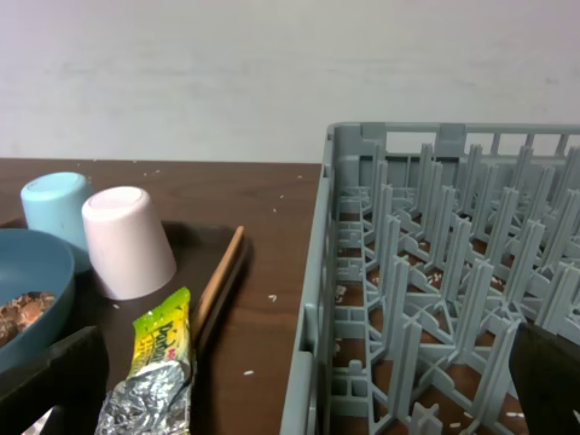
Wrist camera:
Q1. To move the brown tray at (x=198, y=241) toward the middle of the image, do I slide it right or left?
A1. right

Q2. Would shoving the brown tray at (x=198, y=241) leftward bring it closer to the middle of the picture?
A2. no

